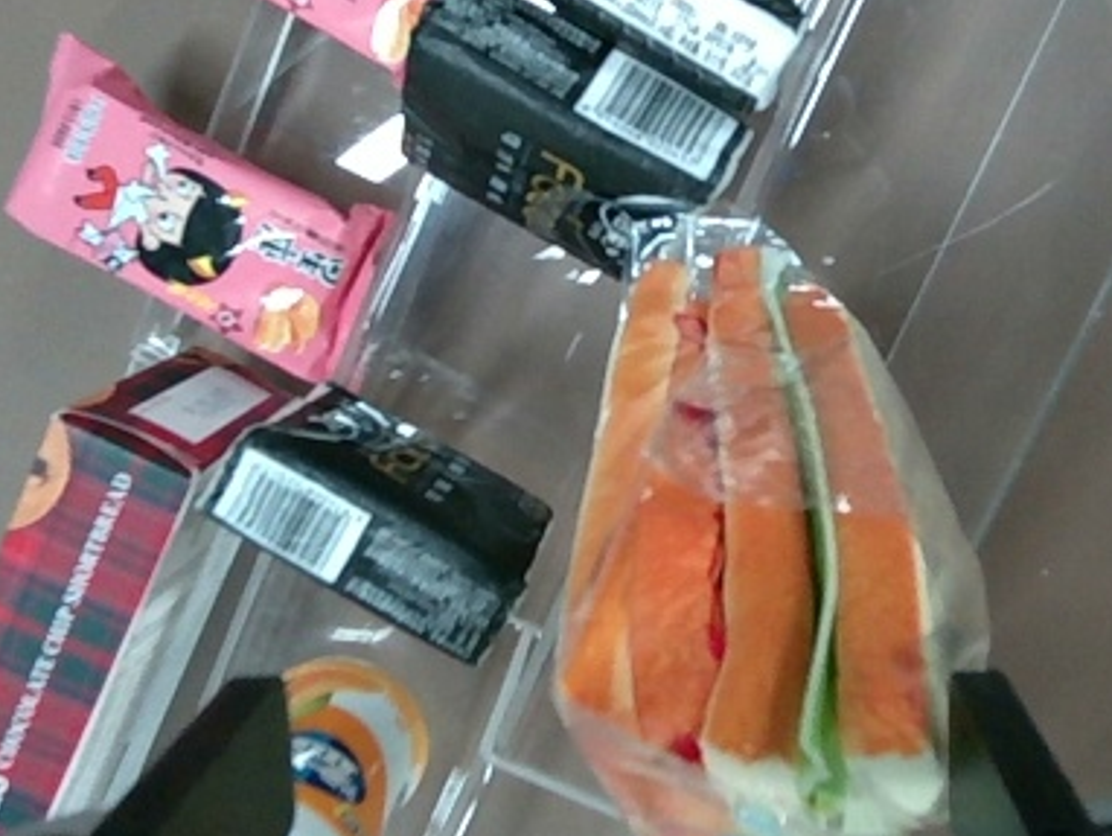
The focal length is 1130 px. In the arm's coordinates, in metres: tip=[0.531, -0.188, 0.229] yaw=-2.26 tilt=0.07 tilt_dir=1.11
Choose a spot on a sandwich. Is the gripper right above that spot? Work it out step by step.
Sandwich: pixel (761, 557)
Where the gripper would land: (629, 684)
Offset right in the image ≈ 0.019 m
Offset up in the image ≈ 0.018 m
Image right, in the arm's axes = (cos(yaw), sin(yaw)) = (cos(-2.26), sin(-2.26)) = (-0.636, -0.772)
Image up, in the arm's axes = (-sin(yaw), cos(yaw)) = (0.772, -0.636)
Move = offset right × image right + offset up × image up = 0.019 × (-0.636, -0.772) + 0.018 × (0.772, -0.636) = (0.002, -0.026) m
Goal = tip + move = (0.531, -0.188) + (0.002, -0.026) = (0.533, -0.214) m
Length of the move = √(0.002² + (-0.026)²) = 0.026 m
Lined up (within 0.02 m)? 0.026 ≥ 0.02, so no
